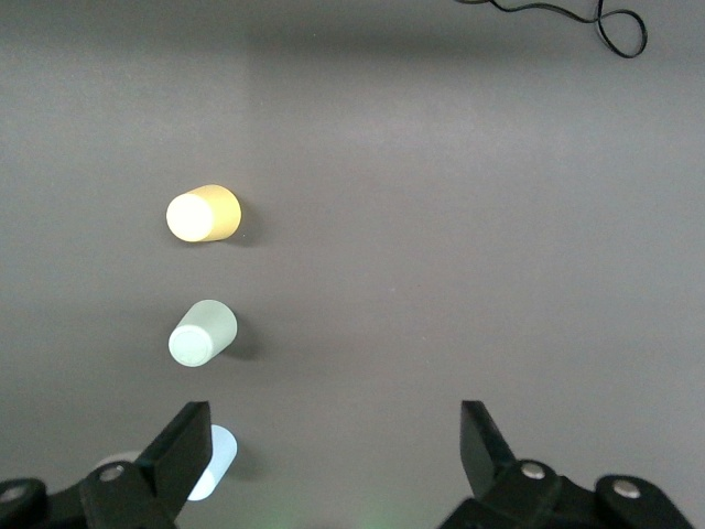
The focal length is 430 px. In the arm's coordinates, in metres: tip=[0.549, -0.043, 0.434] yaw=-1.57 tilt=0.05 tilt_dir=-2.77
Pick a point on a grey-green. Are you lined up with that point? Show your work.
Grey-green: pixel (203, 332)
Where the gripper would land: (339, 258)
Error right in the picture: about -0.172 m
Error up in the picture: about -0.080 m
Picture right, in the arm's axes = (cos(yaw), sin(yaw)) = (cos(-1.57), sin(-1.57)) = (0.001, -1.000)
Picture up, in the arm's axes = (-sin(yaw), cos(yaw)) = (1.000, 0.001)
Move = error right * picture right + error up * picture up = -0.172 * (0.001, -1.000) + (-0.080) * (1.000, 0.001) = (-0.080, 0.172) m
Target = tip + move = (0.549, -0.043) + (-0.080, 0.172) = (0.469, 0.129) m
Distance to move = sqrt((-0.080)^2 + 0.172^2) = 0.190 m
Lined up (within 0.02 m)? 0.190 >= 0.02, so no
